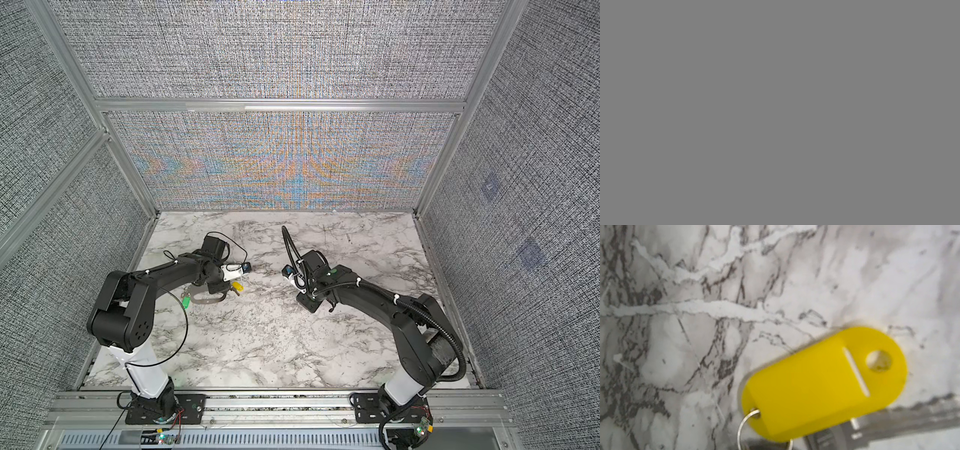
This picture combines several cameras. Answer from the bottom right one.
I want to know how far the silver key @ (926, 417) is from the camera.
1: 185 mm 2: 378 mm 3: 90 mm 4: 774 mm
3
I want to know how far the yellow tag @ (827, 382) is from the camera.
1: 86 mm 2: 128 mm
1
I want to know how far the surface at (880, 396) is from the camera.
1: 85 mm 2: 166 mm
1
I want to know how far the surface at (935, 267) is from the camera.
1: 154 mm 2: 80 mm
2
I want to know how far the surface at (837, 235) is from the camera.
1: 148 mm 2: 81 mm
2
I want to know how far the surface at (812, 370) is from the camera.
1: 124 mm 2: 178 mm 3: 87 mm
3
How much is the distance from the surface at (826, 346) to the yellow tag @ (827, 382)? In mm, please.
10 mm.
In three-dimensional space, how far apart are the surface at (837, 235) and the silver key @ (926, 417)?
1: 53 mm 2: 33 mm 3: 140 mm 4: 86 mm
1
